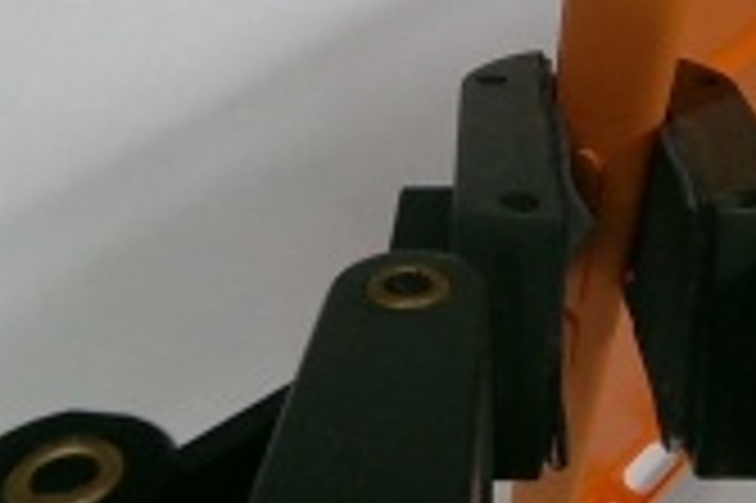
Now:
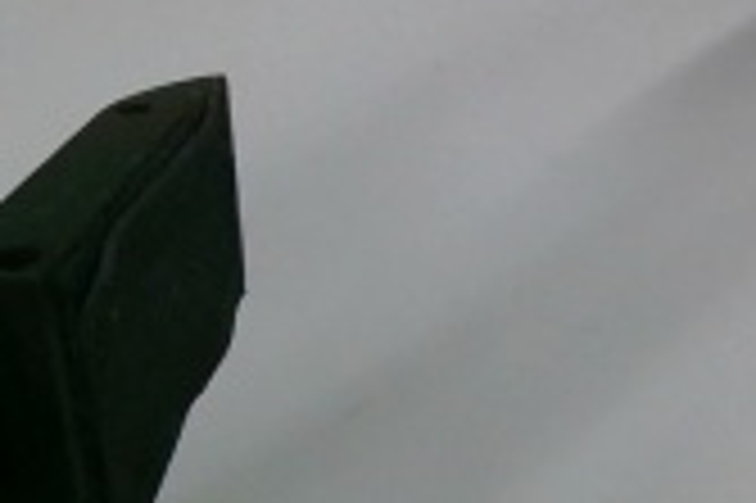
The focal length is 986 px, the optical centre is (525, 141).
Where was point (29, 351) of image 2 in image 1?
on the gripper
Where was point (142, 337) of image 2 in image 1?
on the gripper
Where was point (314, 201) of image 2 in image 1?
[83, 265]
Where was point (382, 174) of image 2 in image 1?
[161, 230]
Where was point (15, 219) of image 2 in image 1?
on the gripper
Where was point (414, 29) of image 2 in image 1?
[206, 62]
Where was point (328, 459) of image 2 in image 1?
out of view
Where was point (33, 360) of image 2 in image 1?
on the gripper
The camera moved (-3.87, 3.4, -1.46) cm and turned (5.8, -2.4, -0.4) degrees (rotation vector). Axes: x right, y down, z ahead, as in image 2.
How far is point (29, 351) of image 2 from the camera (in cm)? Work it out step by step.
In image 1: it moves with the camera, so can't triangulate
Depth ≈ 6.8 cm
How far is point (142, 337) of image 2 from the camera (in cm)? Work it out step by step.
In image 1: it moves with the camera, so can't triangulate
Depth ≈ 7.8 cm
